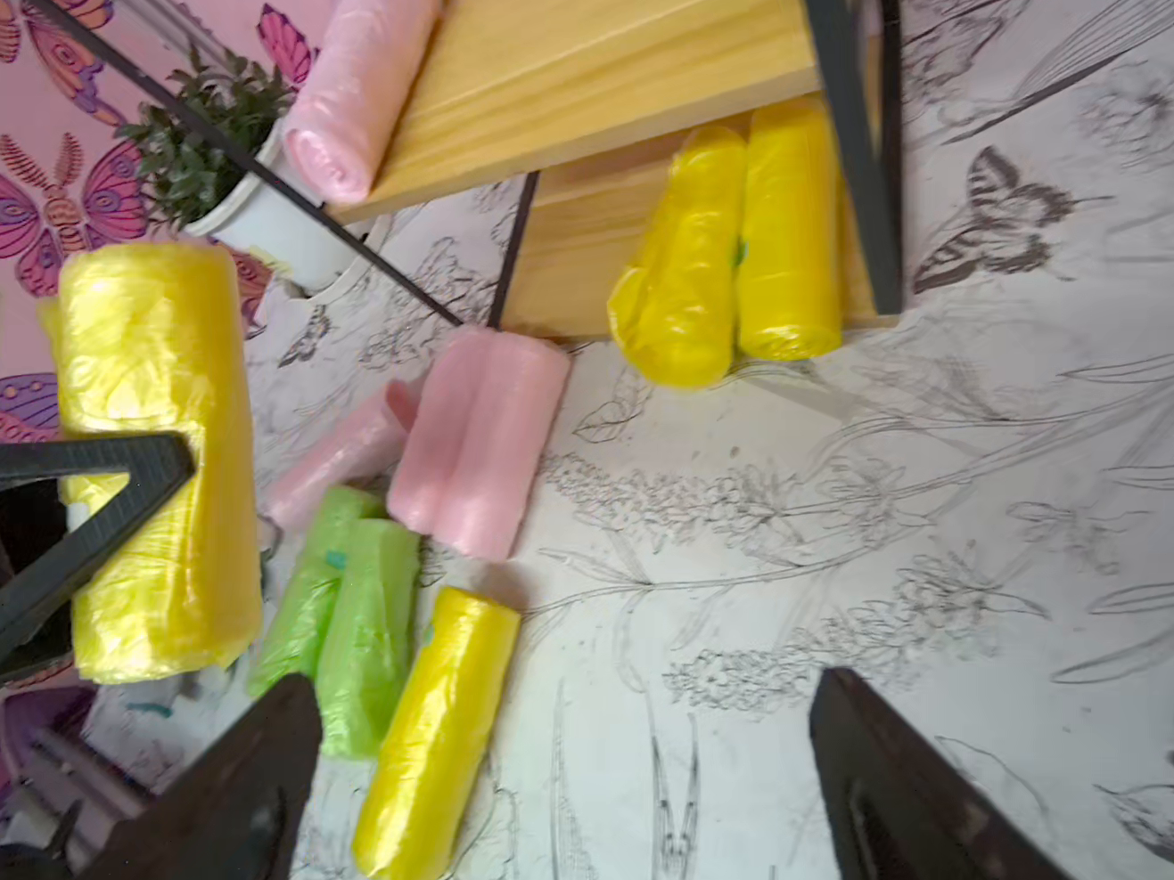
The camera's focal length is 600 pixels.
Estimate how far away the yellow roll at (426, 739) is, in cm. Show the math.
Physical size ≈ 5.6 cm
Opposite edges: (389, 727), (484, 758)
Size in the image = sqrt((484 - 389)^2 + (758 - 727)^2) = 100 px
Distance from the camera = focal length * physical size / size in the image = 600 * 5.6 / 100 = 33.6 cm
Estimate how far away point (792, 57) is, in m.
0.21
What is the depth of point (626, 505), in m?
0.37
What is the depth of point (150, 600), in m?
0.18
